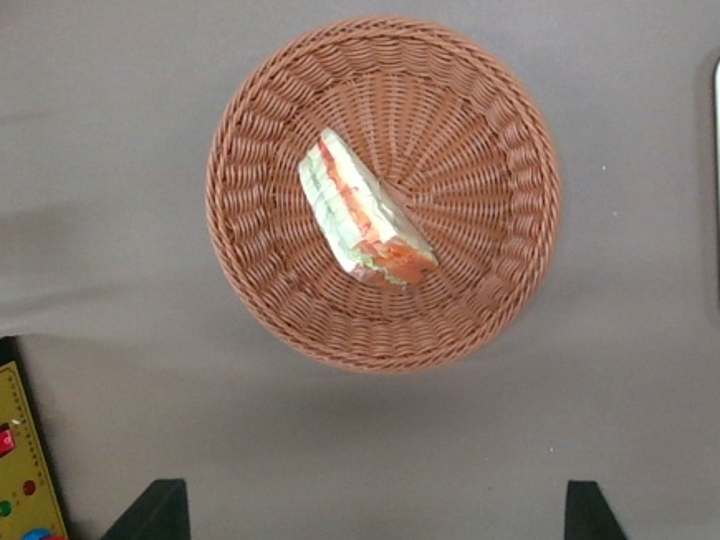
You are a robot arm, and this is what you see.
Measured from the camera, the basket at x=260, y=244 is 58 cm away.
The surface at x=585, y=123 appears at a camera distance of 55 cm.
The Euclidean distance from the surface at x=520, y=113 to the basket at x=260, y=244 measures 25 cm.
The actual distance between the surface at x=585, y=123 and the surface at x=242, y=423 is close to 43 cm.
